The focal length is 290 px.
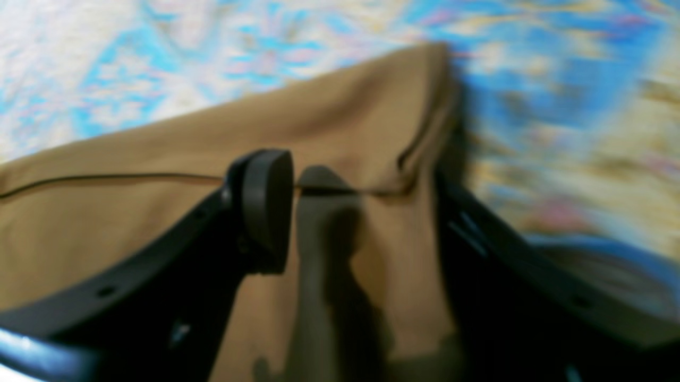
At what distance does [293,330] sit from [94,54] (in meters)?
0.24

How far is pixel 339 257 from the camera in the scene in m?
0.10

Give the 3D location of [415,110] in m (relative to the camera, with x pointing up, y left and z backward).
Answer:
(0.028, -0.026, -0.101)

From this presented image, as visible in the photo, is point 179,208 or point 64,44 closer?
point 179,208

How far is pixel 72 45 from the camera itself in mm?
223

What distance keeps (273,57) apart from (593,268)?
0.515 ft

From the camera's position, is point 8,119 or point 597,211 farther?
point 8,119

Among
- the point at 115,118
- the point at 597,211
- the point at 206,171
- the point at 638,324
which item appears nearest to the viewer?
the point at 638,324

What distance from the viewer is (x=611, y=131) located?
9.3 centimetres

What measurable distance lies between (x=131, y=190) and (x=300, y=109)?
0.10 metres

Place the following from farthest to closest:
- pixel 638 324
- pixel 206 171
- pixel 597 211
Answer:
1. pixel 206 171
2. pixel 597 211
3. pixel 638 324

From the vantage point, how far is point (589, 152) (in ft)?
0.31

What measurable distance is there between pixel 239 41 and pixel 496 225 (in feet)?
0.52

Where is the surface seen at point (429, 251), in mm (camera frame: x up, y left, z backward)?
(-19, -28, -91)

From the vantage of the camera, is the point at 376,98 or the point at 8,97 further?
the point at 8,97

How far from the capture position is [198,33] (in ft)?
0.57

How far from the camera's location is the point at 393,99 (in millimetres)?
106

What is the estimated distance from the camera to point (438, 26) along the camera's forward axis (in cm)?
12.1

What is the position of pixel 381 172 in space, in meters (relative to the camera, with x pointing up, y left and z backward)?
(0.007, -0.014, -0.099)

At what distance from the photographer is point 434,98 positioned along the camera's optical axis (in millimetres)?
101

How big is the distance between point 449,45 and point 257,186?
0.305ft

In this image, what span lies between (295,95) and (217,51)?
80 mm

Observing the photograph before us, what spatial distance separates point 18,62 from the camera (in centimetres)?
25.2
